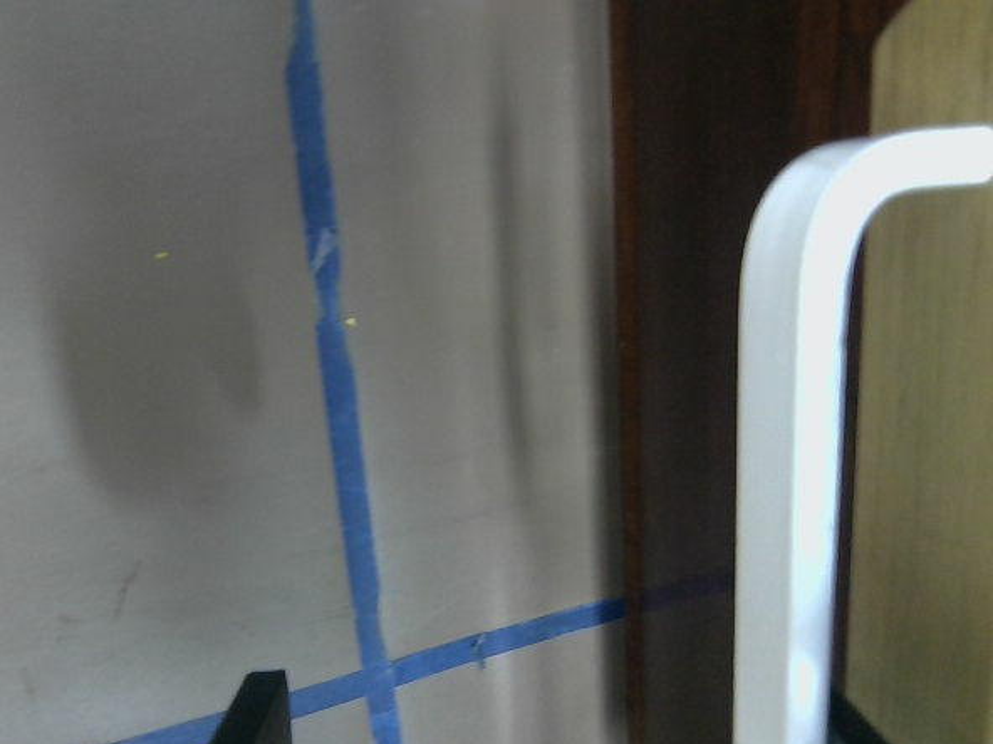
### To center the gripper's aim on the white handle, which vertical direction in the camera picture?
Needs to go up.

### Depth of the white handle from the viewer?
Close to 13.2 cm.

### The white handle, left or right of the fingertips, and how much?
About 4.8 cm right.

